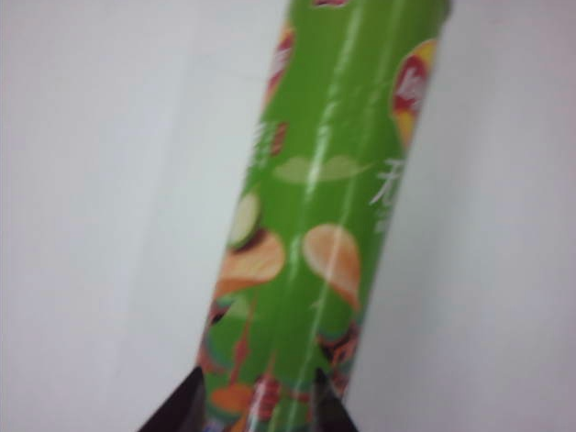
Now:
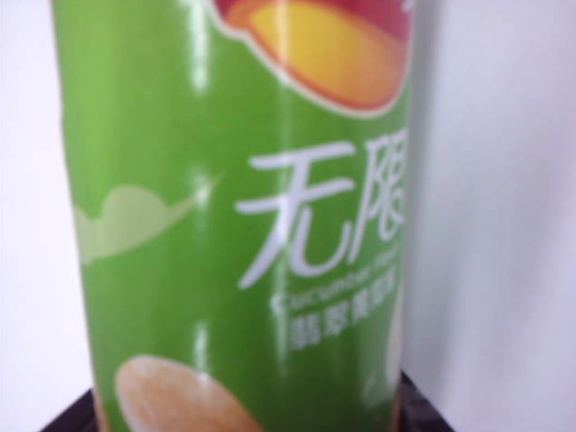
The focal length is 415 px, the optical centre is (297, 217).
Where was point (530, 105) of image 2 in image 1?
hidden
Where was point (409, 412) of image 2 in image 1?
on the gripper
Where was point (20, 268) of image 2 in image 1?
out of view
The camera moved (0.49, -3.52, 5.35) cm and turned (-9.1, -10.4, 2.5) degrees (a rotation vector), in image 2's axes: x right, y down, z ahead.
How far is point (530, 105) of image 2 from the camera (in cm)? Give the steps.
Match in image 1: hidden, so can't triangulate
Estimated depth ~ 14.8 cm
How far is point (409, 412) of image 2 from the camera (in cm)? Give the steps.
Match in image 1: it moves with the camera, so can't triangulate
Estimated depth ~ 8.2 cm
